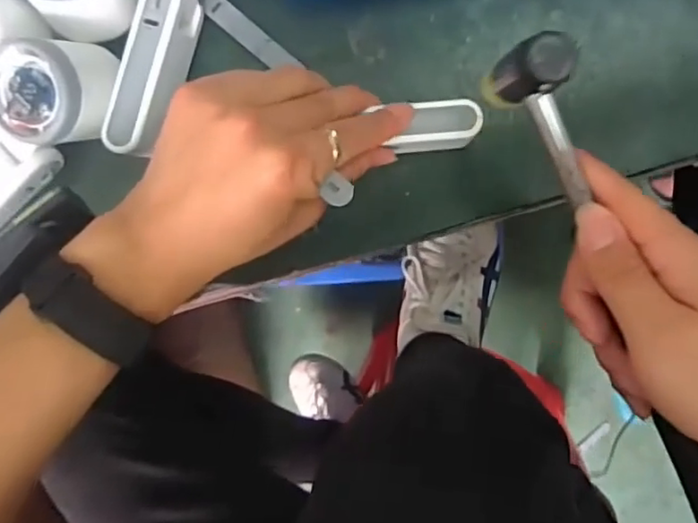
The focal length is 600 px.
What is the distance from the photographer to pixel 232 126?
274 millimetres

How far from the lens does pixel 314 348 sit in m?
1.19

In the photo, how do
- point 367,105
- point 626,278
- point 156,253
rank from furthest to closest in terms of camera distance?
point 367,105 > point 156,253 > point 626,278

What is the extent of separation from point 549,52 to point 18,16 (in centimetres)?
30.6

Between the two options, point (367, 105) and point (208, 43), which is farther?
point (208, 43)

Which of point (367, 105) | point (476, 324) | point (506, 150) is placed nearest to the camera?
point (367, 105)

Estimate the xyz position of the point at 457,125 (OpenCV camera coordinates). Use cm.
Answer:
(6.2, -7.8, 32.9)

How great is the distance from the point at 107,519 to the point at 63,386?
0.35 metres

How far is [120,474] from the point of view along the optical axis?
1.937 feet

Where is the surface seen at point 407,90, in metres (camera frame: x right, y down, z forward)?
(0.039, -0.112, 0.378)

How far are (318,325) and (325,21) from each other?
857 mm

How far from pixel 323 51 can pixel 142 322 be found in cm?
19.5

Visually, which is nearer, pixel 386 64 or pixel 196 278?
pixel 196 278

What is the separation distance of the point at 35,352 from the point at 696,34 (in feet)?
1.31

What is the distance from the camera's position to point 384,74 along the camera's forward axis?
37.5 cm

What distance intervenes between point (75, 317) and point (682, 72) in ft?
1.19

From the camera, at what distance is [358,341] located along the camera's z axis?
1191mm

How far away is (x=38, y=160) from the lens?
15.25 inches

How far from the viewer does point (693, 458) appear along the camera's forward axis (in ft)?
0.90

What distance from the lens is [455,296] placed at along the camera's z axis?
0.64 meters

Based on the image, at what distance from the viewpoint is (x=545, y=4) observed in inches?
13.98

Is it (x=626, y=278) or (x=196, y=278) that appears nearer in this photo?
(x=626, y=278)

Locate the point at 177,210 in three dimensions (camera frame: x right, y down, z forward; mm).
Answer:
(-78, -26, 291)
